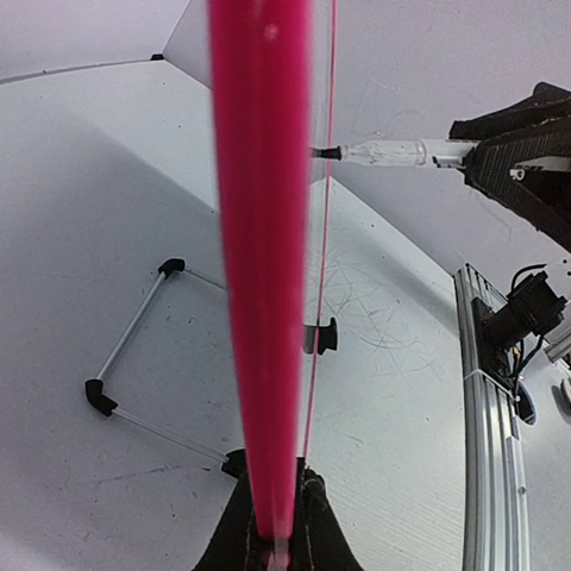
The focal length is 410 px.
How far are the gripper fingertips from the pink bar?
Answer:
95 mm
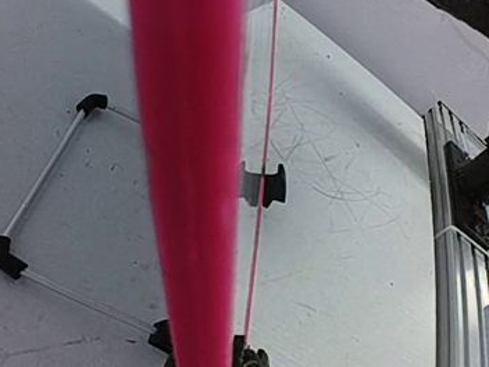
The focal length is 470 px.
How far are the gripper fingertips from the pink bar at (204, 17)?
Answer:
85 mm
